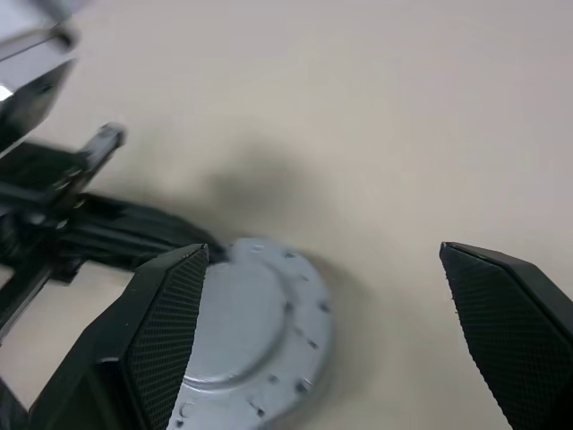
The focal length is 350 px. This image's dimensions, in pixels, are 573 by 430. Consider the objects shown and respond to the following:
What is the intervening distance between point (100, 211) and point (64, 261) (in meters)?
0.03

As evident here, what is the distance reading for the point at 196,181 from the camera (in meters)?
0.26

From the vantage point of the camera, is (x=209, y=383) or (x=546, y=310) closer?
(x=546, y=310)

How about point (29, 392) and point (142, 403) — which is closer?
point (142, 403)

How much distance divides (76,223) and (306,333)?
0.11 meters

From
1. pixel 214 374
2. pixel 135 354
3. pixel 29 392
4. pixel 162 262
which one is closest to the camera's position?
pixel 135 354

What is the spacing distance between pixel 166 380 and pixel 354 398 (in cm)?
10.0

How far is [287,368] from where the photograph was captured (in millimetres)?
137

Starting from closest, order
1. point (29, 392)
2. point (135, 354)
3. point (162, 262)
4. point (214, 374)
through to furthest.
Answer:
point (135, 354) < point (162, 262) < point (214, 374) < point (29, 392)

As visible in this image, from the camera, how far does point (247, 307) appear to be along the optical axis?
149 mm

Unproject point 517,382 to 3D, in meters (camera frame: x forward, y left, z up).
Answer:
(0.067, -0.045, -0.032)

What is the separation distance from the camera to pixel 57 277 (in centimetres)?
16.3

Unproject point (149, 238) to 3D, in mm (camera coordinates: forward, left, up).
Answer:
(159, 60, -11)

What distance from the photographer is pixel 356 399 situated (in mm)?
143

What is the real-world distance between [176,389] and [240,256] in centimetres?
9.3

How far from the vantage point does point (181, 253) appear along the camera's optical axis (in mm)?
91

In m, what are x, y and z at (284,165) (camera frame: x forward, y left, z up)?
(0.249, -0.001, 0.035)

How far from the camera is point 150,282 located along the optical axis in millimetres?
72

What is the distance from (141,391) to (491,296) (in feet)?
0.24

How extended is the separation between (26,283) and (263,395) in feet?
0.35

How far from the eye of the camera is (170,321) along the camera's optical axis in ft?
0.24

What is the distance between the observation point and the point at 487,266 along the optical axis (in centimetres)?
7.9

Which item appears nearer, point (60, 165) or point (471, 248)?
point (471, 248)
